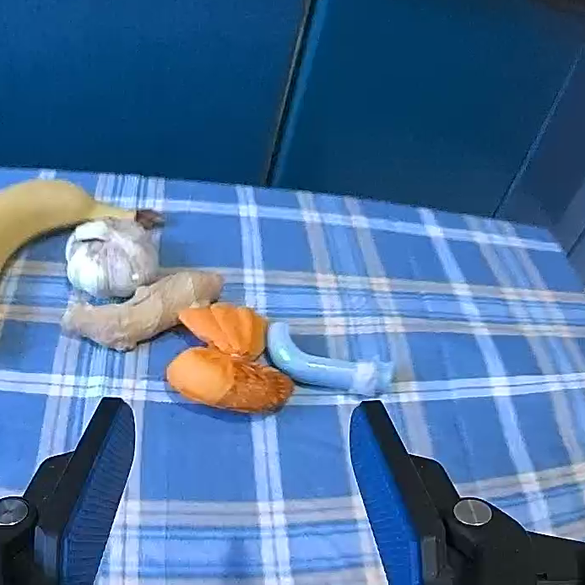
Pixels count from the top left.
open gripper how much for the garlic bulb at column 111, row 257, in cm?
5.3 cm.
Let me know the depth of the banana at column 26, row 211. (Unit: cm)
30.5 cm.
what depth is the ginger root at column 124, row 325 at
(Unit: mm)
271 mm.
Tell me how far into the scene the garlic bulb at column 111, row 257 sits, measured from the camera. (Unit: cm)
28.5 cm.
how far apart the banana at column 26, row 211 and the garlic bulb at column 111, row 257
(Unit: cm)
7.1 cm.
